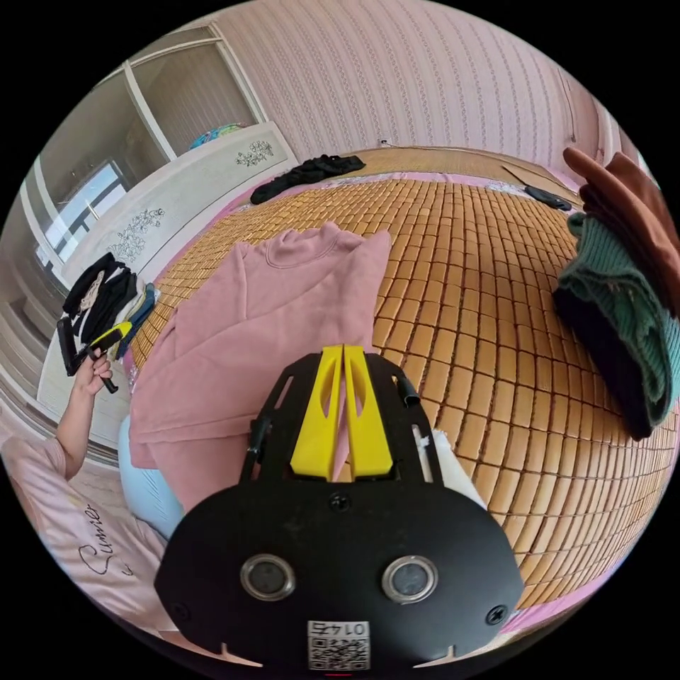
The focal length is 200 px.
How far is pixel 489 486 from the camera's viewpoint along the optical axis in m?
0.112

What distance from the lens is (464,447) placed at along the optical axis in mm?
138

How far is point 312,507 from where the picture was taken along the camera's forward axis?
42mm

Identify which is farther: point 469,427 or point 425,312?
point 425,312

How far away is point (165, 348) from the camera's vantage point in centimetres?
27.4

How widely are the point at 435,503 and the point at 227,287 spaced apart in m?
0.427

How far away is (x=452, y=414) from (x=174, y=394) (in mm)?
346

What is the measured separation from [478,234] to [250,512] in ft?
1.393

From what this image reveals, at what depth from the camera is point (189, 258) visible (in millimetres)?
678

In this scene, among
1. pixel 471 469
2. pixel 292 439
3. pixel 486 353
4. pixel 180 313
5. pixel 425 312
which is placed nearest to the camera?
pixel 292 439

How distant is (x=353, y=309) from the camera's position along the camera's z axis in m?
0.225

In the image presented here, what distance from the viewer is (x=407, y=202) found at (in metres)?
0.380

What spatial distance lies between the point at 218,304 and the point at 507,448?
45.6cm

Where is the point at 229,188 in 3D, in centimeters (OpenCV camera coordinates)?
(-75.5, -107.4, 96.4)

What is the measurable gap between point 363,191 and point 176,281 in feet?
2.407

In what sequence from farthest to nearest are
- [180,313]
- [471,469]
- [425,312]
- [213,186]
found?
[213,186] → [180,313] → [425,312] → [471,469]

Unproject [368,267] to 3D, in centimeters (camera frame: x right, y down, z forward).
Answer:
(3.8, -10.8, 25.6)

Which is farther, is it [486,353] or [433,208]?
[433,208]

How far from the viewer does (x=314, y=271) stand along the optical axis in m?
0.311

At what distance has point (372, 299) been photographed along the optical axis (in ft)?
0.774

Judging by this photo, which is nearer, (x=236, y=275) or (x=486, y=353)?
(x=486, y=353)

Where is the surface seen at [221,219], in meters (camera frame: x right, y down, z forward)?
(-0.684, -0.722, 0.877)

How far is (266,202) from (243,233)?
1.044 feet
